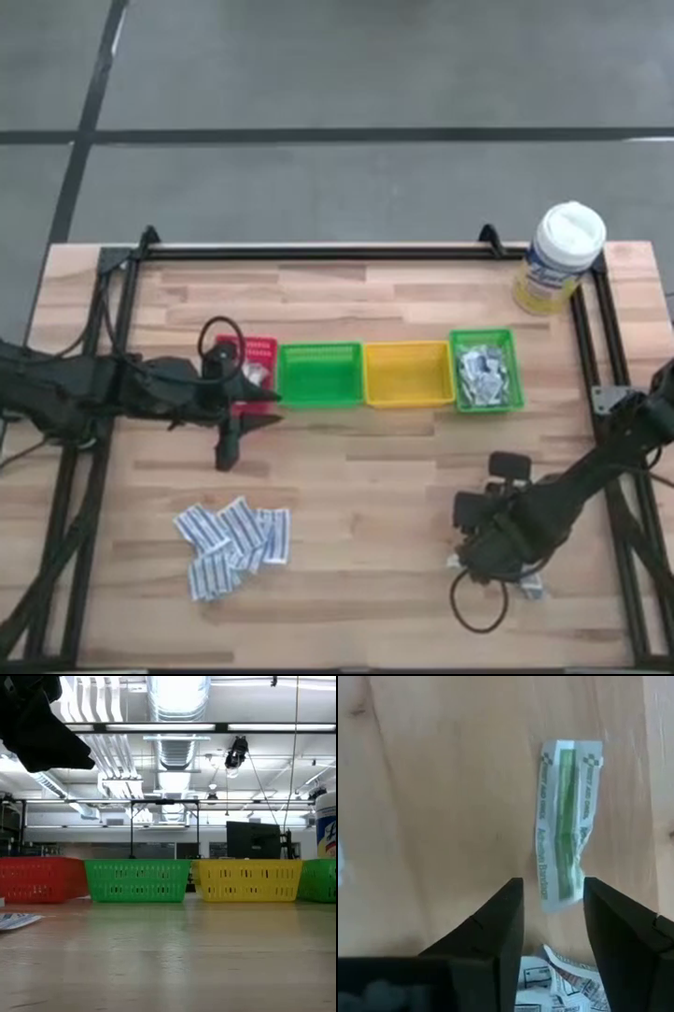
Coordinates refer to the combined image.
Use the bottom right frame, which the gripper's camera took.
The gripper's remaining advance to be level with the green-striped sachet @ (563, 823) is 0.9cm.
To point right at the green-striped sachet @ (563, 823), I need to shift 0.1cm to the right and 2.3cm up.
